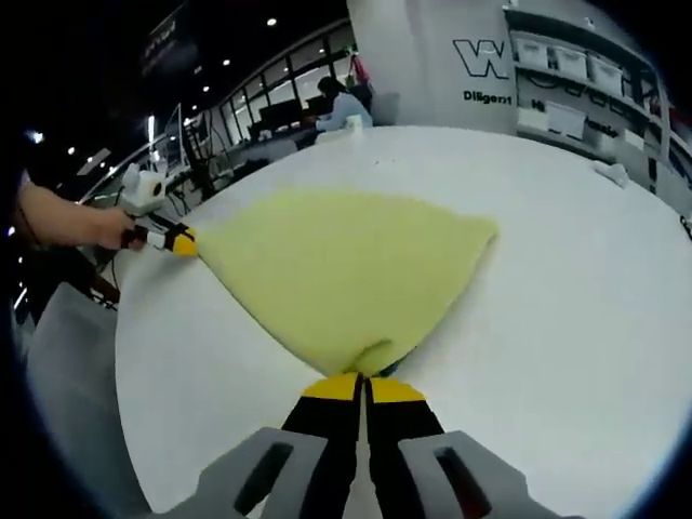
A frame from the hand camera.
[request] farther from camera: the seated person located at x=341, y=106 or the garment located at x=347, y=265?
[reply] the seated person
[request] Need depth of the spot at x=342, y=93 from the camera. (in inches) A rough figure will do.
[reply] 64 inches
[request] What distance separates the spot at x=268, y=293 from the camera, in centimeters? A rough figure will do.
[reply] 19 centimeters
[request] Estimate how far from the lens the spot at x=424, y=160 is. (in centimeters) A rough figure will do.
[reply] 42 centimeters
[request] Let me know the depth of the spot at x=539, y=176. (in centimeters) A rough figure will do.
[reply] 31 centimeters
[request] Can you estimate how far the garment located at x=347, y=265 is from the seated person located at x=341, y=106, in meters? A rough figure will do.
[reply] 2.09 meters
